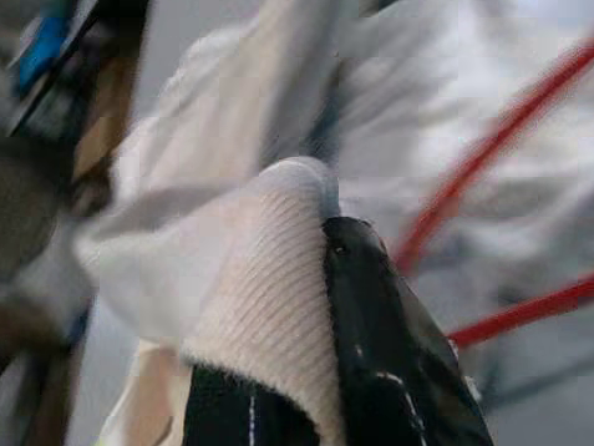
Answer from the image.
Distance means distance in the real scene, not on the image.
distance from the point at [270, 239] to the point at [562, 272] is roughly 16.7 cm
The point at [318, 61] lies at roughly 29.0 cm from the camera.
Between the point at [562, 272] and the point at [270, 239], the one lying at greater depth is the point at [562, 272].
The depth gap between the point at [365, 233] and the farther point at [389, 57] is 22.0 cm.
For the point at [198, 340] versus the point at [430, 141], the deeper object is the point at [430, 141].
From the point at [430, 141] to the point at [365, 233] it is 19.6 cm.
